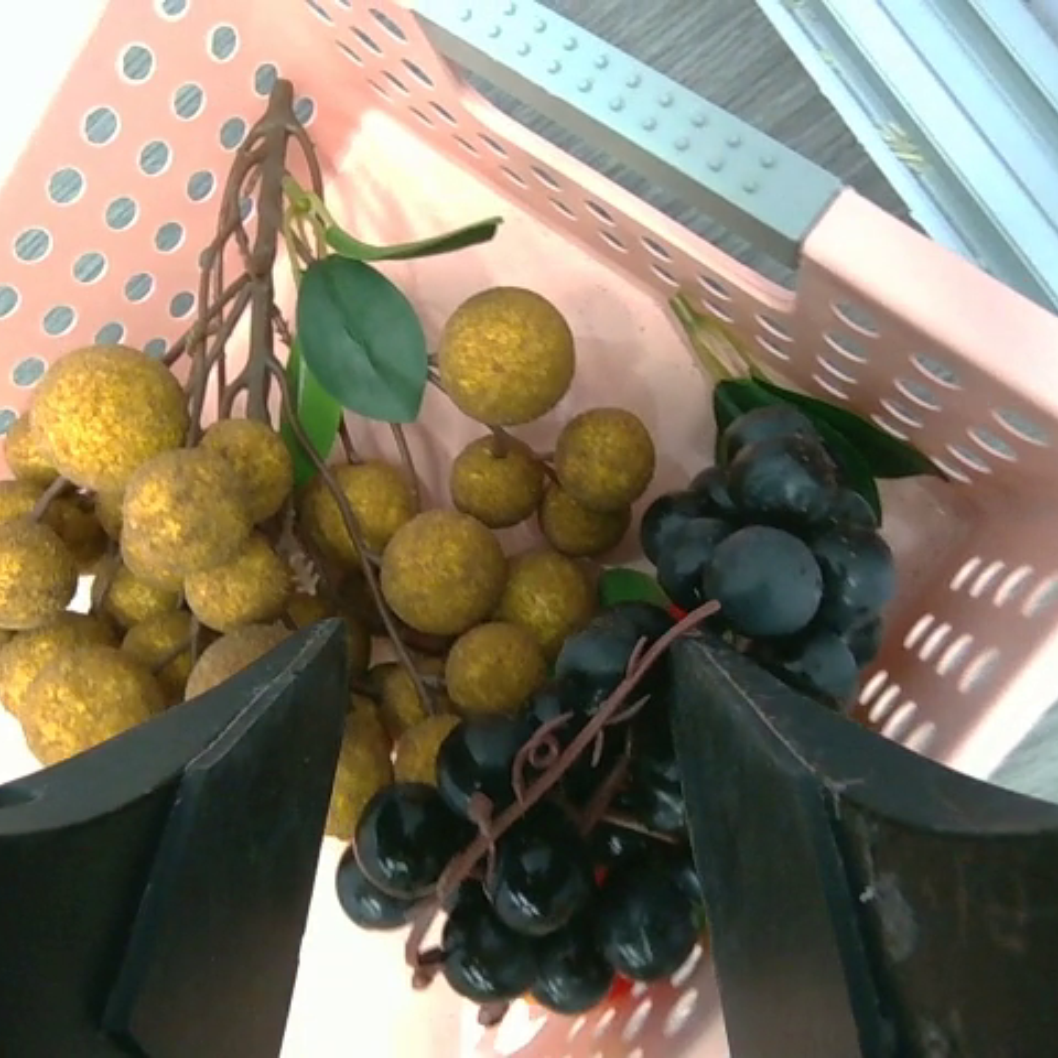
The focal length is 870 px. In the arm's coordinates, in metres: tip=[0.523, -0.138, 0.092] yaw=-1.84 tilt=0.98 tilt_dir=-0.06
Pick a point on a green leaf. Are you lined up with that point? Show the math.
Green leaf: pixel (360, 329)
Spot straight below the gripper: (551, 636)
Offset right in the picture ≈ -0.037 m
Offset up in the picture ≈ 0.065 m
Picture right, in the arm's axes = (cos(yaw), sin(yaw)) = (cos(-1.84), sin(-1.84)) = (-0.266, -0.964)
Picture up, in the arm's axes = (-sin(yaw), cos(yaw)) = (0.964, -0.266)
Move = offset right × picture right + offset up × picture up = -0.037 × (-0.266, -0.964) + 0.065 × (0.964, -0.266) = (0.073, 0.018) m
New position = tip + move = (0.523, -0.138) + (0.073, 0.018) = (0.596, -0.120) m
Distance to move = √(0.073² + 0.018²) = 0.075 m
Lined up (within 0.02 m)? 0.075 ≥ 0.02, so no
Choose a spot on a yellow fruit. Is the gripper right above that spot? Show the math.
Yellow fruit: pixel (508, 342)
Spot straight below the gripper: (551, 636)
Offset right in the picture ≈ -0.002 m
Offset up in the picture ≈ 0.056 m
Picture right, in the arm's axes = (cos(yaw), sin(yaw)) = (cos(-1.84), sin(-1.84)) = (-0.266, -0.964)
Picture up, in the arm's axes = (-sin(yaw), cos(yaw)) = (0.964, -0.266)
Move = offset right × picture right + offset up × picture up = -0.002 × (-0.266, -0.964) + 0.056 × (0.964, -0.266) = (0.055, -0.013) m
New position = tip + move = (0.523, -0.138) + (0.055, -0.013) = (0.578, -0.151) m
Distance to move = √(0.055² + (-0.013)²) = 0.057 m
Lined up (within 0.02 m)? 0.057 ≥ 0.02, so no
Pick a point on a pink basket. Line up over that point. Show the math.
Pink basket: pixel (1026, 556)
Spot straight below the gripper: (551, 636)
Offset right in the picture ≈ 0.085 m
Offset up in the picture ≈ 0.014 m
Picture right, in the arm's axes = (cos(yaw), sin(yaw)) = (cos(-1.84), sin(-1.84)) = (-0.266, -0.964)
Picture up, in the arm's axes = (-sin(yaw), cos(yaw)) = (0.964, -0.266)
Move = offset right × picture right + offset up × picture up = 0.085 × (-0.266, -0.964) + 0.014 × (0.964, -0.266) = (-0.009, -0.086) m
New position = tip + move = (0.523, -0.138) + (-0.009, -0.086) = (0.514, -0.224) m
Distance to move = √((-0.009)² + (-0.086)²) = 0.086 m
Lined up already (within 0.02 m)? 0.086 ≥ 0.02, so no
